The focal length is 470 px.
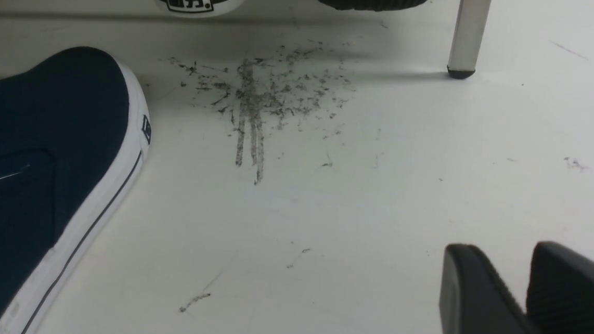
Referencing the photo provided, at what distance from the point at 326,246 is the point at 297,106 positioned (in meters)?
0.137

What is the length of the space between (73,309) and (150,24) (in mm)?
317

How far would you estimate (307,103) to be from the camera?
1.213 feet

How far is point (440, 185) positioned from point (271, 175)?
0.110 metres

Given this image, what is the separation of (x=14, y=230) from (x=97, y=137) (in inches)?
3.00

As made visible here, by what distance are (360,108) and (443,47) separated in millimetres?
123

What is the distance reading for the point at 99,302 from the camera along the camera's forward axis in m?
0.250

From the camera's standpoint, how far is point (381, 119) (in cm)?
35.1

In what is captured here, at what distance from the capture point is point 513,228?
0.891 feet

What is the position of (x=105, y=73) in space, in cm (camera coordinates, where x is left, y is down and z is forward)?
(13.0, -6.4, 32.9)

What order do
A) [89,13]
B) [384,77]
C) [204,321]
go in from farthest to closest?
[89,13] > [384,77] > [204,321]

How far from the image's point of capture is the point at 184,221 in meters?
0.287

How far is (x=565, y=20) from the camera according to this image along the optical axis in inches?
18.01

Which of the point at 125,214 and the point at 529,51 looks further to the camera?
the point at 529,51

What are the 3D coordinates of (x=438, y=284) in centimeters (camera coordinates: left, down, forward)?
(-7.5, 6.2, 24.7)

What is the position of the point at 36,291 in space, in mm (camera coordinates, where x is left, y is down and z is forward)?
(125, 60, 233)

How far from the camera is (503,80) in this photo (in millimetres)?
384

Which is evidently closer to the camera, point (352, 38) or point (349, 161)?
point (349, 161)

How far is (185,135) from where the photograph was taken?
0.347m

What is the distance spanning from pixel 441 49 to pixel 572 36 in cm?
12.7

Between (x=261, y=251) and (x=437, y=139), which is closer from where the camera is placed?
(x=261, y=251)

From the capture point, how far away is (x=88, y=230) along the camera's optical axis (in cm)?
27.0

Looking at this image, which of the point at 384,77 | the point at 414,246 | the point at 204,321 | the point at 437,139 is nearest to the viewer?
the point at 204,321
